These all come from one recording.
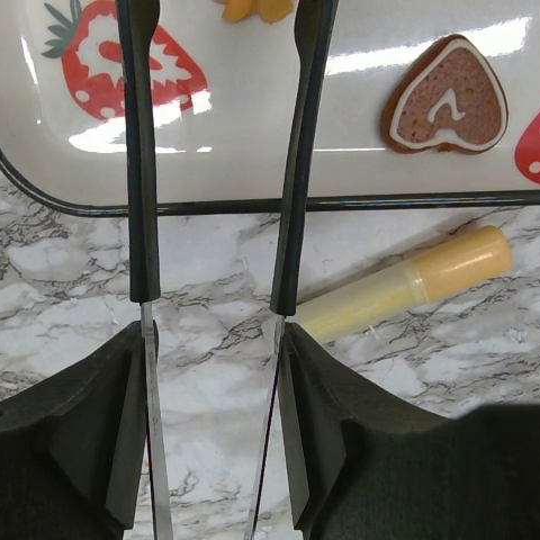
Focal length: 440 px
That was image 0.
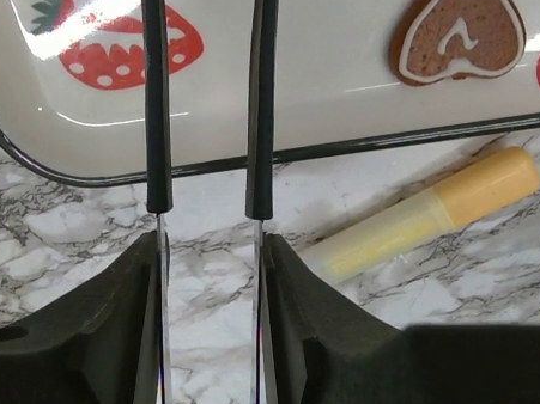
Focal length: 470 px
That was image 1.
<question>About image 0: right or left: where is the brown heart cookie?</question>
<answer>right</answer>
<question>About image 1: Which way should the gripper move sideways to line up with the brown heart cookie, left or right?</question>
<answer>right</answer>
